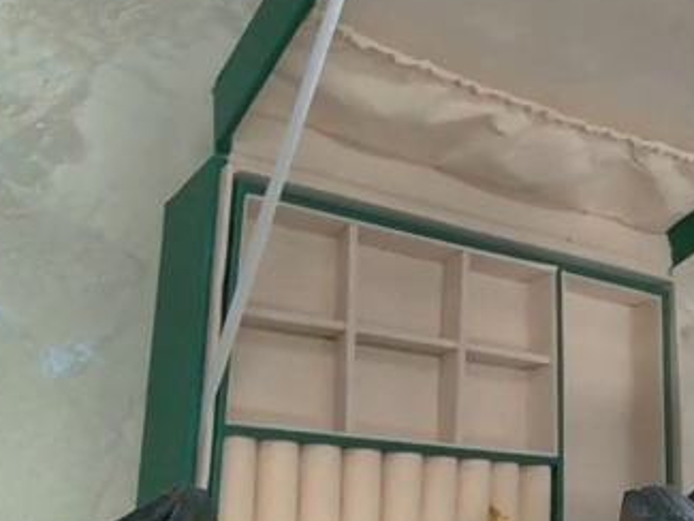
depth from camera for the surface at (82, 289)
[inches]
The surface at (82, 289) sits about 14.2 inches away.

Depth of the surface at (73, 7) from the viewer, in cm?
The depth is 39.0 centimeters.

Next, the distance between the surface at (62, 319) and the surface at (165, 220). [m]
Somewhere around 0.056 meters.

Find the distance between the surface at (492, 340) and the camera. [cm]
Roughly 39.0 centimeters from the viewpoint.

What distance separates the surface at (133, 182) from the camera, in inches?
It's 15.0 inches away.

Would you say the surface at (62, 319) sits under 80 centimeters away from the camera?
yes

